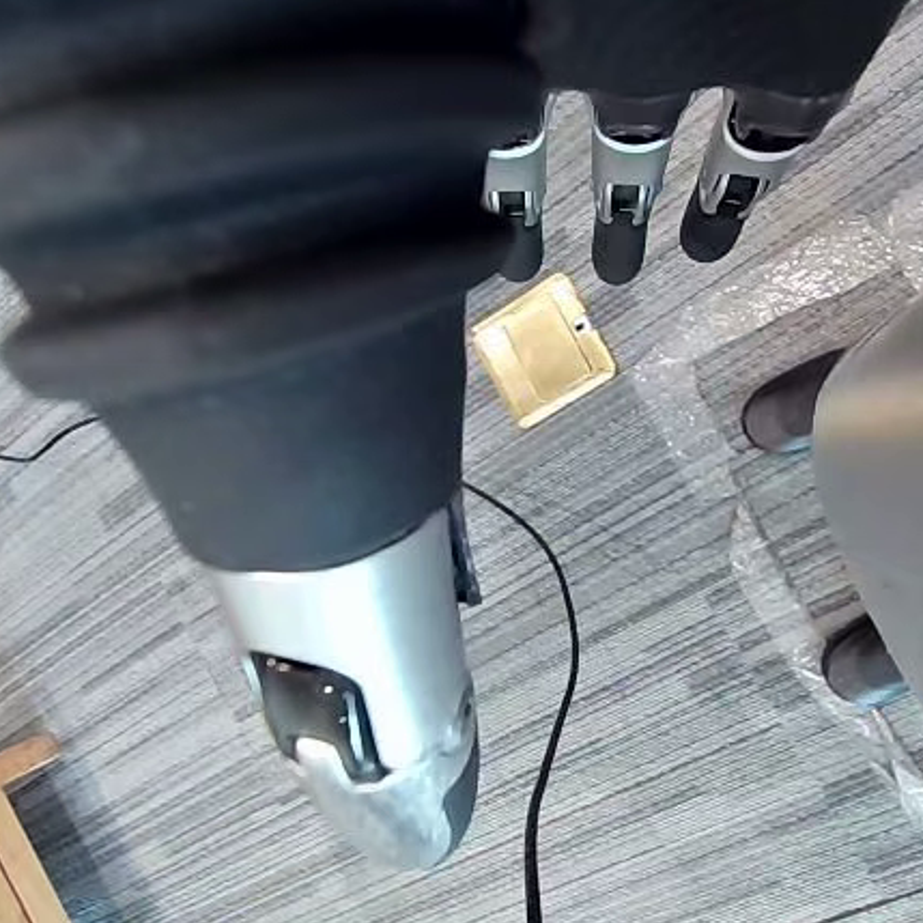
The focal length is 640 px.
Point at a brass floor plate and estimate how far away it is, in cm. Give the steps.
Position in the image: (543, 351)
Edges: (515, 301), (571, 400)
Apparent size = √((571 − 515)² + (400 − 301)²) = 114 px
Real size ≈ 11.2 cm
Depth = focal length × real size / apparent size = 640 × 11.2 / 114 = 62.9 cm
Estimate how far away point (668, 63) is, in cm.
6.7
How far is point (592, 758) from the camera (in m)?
0.649
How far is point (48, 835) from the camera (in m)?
0.876
